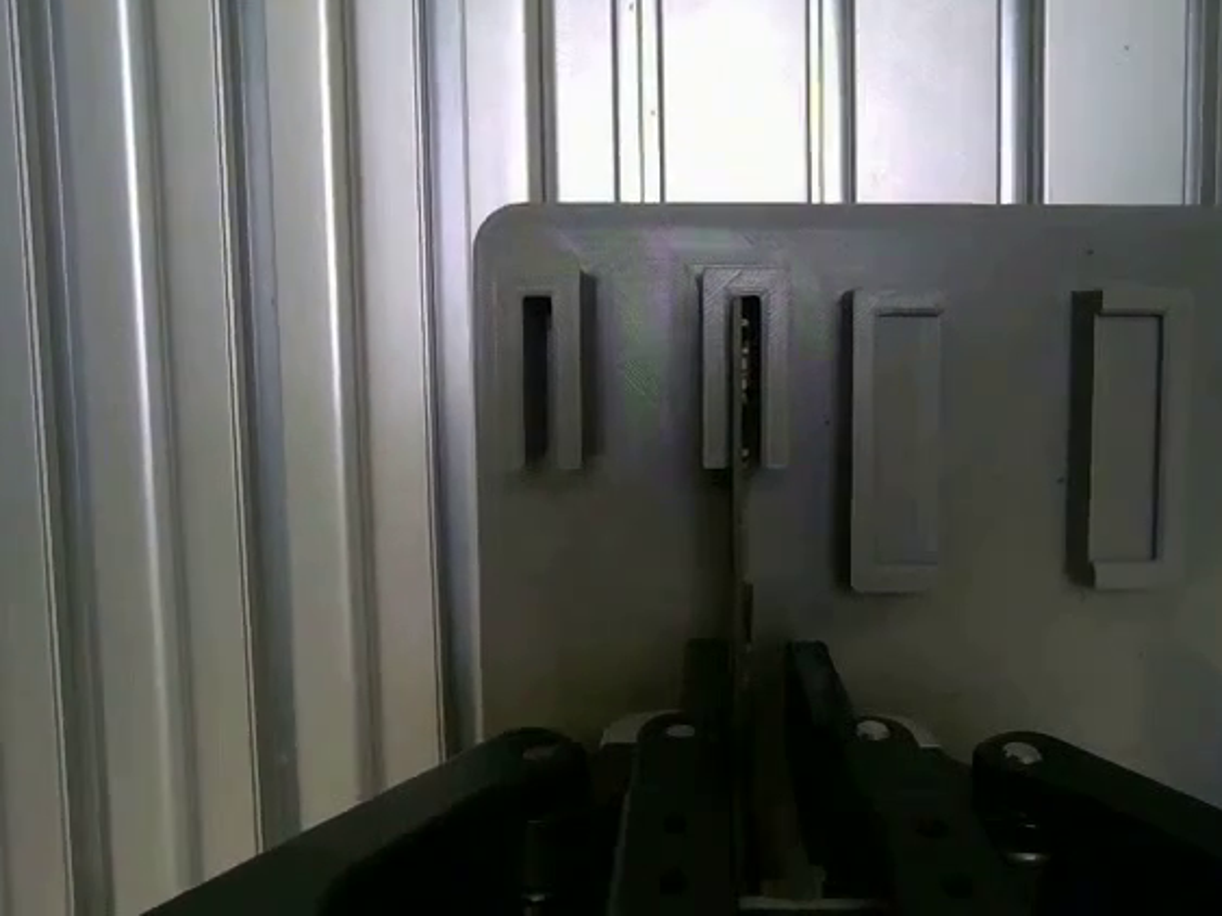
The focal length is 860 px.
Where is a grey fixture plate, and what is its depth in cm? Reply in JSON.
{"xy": [604, 556], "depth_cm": 17.1}
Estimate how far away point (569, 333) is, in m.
0.147
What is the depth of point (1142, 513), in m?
0.166
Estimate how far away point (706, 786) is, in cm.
9.2
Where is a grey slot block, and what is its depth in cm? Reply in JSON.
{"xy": [895, 491], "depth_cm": 16.4}
